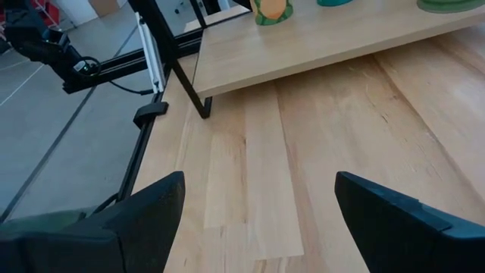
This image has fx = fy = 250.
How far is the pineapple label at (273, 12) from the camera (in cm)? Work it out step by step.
Actual size ≈ 6.2 cm
Opposite edges: (253, 12), (292, 12)
Size in pixels = 292 - 253 = 39 px
Depth = focal length * actual size / size in pixels = 250 * 6.2 / 39 = 39.7 cm
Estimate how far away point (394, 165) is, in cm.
22.3
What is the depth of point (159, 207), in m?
0.079
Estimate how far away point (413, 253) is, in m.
0.066
